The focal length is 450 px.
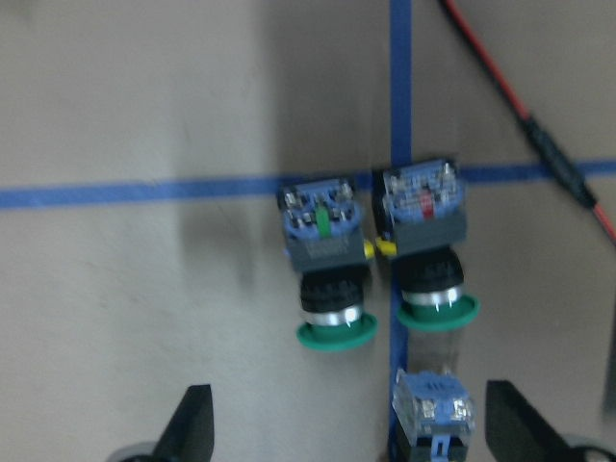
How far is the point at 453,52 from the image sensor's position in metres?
0.21

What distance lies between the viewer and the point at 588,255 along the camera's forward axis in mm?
238

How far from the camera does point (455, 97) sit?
212 mm

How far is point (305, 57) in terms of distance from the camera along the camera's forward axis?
201 mm

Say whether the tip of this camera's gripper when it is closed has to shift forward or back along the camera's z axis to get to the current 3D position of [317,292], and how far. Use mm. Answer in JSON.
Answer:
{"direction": "forward", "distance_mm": 36}

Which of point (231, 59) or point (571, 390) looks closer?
point (231, 59)

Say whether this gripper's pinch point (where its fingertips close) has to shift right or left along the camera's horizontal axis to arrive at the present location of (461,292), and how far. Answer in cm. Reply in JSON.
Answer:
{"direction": "right", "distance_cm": 5.6}

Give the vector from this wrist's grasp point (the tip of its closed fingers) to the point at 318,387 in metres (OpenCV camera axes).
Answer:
(-0.008, 0.026, 0.081)

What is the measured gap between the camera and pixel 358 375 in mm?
242

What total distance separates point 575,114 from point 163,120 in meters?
0.20

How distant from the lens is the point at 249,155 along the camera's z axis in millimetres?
209

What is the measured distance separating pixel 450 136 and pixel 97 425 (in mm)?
233

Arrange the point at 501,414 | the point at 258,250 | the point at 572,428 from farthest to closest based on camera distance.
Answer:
the point at 572,428 > the point at 258,250 > the point at 501,414

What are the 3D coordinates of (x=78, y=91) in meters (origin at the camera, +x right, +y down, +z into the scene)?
(-0.102, -0.062, 0.195)

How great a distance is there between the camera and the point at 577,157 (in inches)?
8.83

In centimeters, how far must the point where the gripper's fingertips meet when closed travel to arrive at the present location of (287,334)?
7.6

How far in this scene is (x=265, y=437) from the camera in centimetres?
24.4

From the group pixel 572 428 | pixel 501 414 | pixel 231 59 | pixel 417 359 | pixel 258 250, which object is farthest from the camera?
pixel 572 428

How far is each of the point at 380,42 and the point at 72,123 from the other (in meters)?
0.14

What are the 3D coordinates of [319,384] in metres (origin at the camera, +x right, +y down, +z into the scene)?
(0.005, 0.082, 0.240)

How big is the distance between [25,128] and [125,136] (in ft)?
0.14

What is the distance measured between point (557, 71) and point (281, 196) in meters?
0.15

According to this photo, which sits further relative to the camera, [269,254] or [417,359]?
[417,359]

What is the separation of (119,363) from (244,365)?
0.06m

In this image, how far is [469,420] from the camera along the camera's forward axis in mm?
214

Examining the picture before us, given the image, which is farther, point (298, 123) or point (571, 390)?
point (571, 390)

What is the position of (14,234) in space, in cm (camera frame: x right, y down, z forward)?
(-13.7, 0.1, 20.7)
